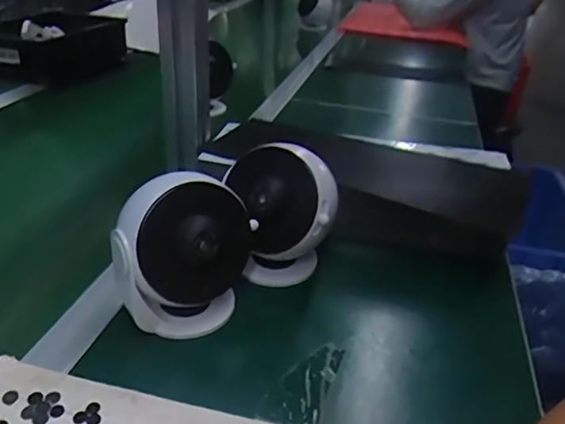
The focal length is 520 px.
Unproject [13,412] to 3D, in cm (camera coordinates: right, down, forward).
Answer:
(-18.4, 13.7, 35.8)

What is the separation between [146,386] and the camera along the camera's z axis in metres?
0.388

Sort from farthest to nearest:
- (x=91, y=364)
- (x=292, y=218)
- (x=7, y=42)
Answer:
(x=7, y=42) > (x=292, y=218) > (x=91, y=364)

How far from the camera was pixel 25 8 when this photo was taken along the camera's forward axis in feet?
5.422

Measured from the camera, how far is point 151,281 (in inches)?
15.64

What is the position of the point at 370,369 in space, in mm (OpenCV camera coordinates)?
(71, 126, 420)

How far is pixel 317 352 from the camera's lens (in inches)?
16.91

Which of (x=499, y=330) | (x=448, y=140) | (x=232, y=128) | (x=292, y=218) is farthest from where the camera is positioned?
(x=448, y=140)

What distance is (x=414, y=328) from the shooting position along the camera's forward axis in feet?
1.532

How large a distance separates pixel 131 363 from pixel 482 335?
1.072ft

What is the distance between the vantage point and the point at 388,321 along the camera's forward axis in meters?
0.479

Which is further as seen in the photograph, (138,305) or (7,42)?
(7,42)

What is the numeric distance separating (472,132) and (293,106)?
0.372m

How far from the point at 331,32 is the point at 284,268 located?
1329 millimetres

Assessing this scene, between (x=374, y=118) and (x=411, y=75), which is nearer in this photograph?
(x=374, y=118)

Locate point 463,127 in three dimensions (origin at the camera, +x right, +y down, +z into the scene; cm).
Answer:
(36.2, -16.9, 105.2)

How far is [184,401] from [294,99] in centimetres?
74.0

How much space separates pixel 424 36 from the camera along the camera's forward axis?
1.722m

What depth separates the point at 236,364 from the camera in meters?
0.411

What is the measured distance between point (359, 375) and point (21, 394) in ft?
0.816

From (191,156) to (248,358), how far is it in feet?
0.847

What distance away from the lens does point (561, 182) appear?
123.4 centimetres

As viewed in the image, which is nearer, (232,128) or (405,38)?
(232,128)
